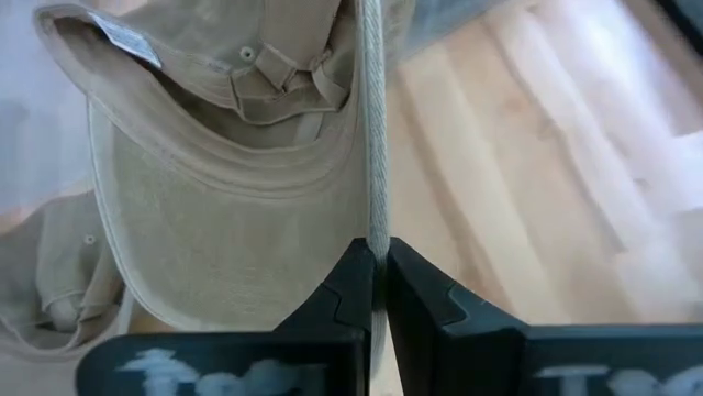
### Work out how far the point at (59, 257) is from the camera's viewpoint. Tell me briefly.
I'd estimate 11.8 in.

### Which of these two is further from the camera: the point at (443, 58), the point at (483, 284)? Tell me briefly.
The point at (443, 58) sits farther back.

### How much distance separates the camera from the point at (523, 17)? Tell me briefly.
Depth: 13.3 in.

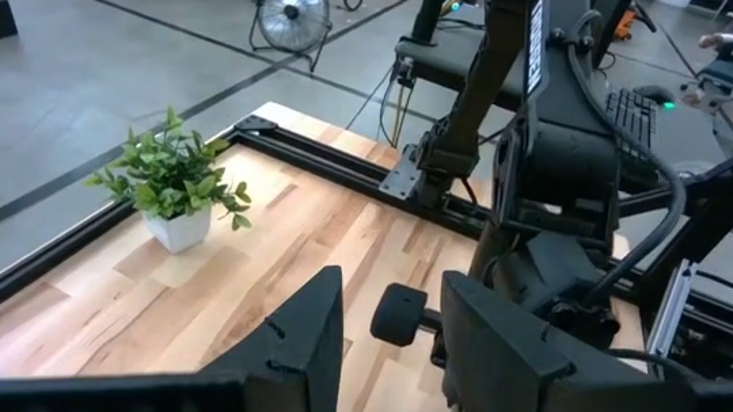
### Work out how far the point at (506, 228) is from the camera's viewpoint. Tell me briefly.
I'd estimate 11.4 in.

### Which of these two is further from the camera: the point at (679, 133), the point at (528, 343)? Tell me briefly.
The point at (679, 133) sits farther back.

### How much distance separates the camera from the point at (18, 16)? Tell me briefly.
Depth: 116.3 in.

